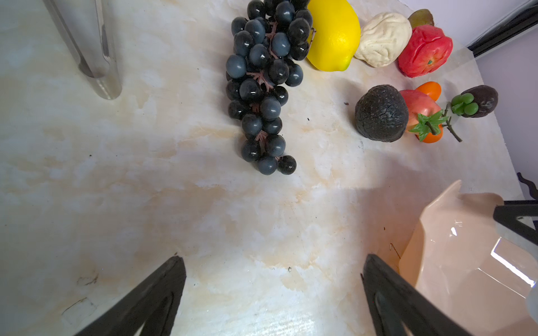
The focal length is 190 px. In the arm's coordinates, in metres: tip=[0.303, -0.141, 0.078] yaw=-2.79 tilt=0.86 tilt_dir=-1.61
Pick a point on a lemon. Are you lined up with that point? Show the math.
Lemon: at (337, 39)
Going straight down, the gripper lands at: (236, 252)
Gap right in the image: about 0.085 m
Gap up in the image: about 0.195 m
Image right, in the arm's axes = (cos(yaw), sin(yaw)) = (cos(-2.79), sin(-2.79)) = (-0.939, -0.344)
Image up, in the arm's axes = (-sin(yaw), cos(yaw)) = (0.344, -0.939)
Move = gap right * image right + gap up * image up = 0.085 * (-0.939, -0.344) + 0.195 * (0.344, -0.939) = (-0.013, -0.212) m
New position = tip + move = (0.303, -0.141) + (-0.013, -0.212) = (0.290, -0.353) m
Length of the move = sqrt((-0.013)^2 + (-0.212)^2) = 0.212 m
Lined up (within 0.02 m)? 0.212 >= 0.02, so no
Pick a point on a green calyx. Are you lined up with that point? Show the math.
Green calyx: at (428, 124)
Going straight down, the gripper lands at: (236, 252)
Gap right in the image: about 0.258 m
Gap up in the image: about 0.143 m
Image right, in the arm's axes = (cos(yaw), sin(yaw)) = (cos(-2.79), sin(-2.79)) = (-0.939, -0.344)
Image up, in the arm's axes = (-sin(yaw), cos(yaw)) = (0.344, -0.939)
Move = gap right * image right + gap up * image up = 0.258 * (-0.939, -0.344) + 0.143 * (0.344, -0.939) = (-0.193, -0.223) m
New position = tip + move = (0.303, -0.141) + (-0.193, -0.223) = (0.110, -0.364) m
Length of the move = sqrt((-0.193)^2 + (-0.223)^2) = 0.295 m
Lined up (within 0.02 m)? 0.295 >= 0.02, so no
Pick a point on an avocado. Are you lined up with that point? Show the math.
Avocado: at (382, 112)
Going straight down, the gripper lands at: (236, 252)
Gap right in the image: about 0.146 m
Gap up in the image: about 0.130 m
Image right, in the arm's axes = (cos(yaw), sin(yaw)) = (cos(-2.79), sin(-2.79)) = (-0.939, -0.344)
Image up, in the arm's axes = (-sin(yaw), cos(yaw)) = (0.344, -0.939)
Move = gap right * image right + gap up * image up = 0.146 * (-0.939, -0.344) + 0.130 * (0.344, -0.939) = (-0.092, -0.172) m
New position = tip + move = (0.303, -0.141) + (-0.092, -0.172) = (0.211, -0.313) m
Length of the move = sqrt((-0.092)^2 + (-0.172)^2) = 0.195 m
Lined up (within 0.02 m)? 0.195 >= 0.02, so no
